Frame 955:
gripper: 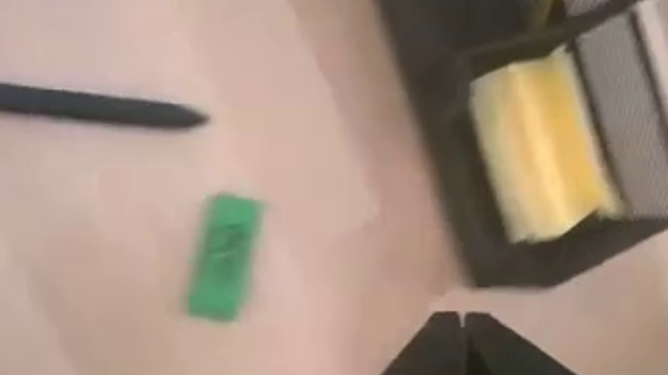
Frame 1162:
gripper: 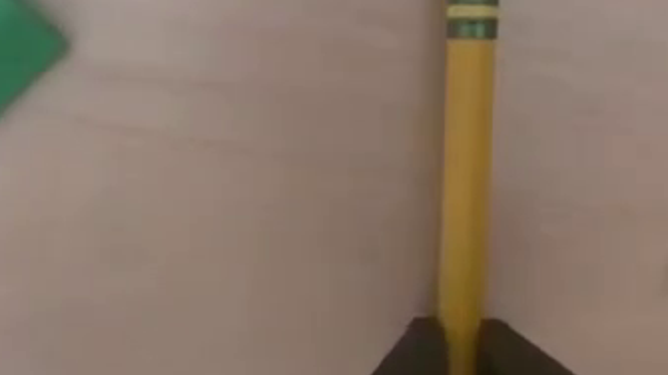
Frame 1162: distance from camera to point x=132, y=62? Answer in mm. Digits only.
102
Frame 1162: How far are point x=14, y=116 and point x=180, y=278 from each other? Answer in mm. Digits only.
34
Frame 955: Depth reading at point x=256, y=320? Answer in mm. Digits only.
268
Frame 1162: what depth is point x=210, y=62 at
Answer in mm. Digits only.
102
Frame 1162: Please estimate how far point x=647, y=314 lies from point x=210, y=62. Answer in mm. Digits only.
86
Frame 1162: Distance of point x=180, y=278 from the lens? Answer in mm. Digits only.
109
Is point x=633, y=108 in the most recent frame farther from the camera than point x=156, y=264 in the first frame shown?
No.
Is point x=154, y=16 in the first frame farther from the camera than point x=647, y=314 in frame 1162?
Yes.
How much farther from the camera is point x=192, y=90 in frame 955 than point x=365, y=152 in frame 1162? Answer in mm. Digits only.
166
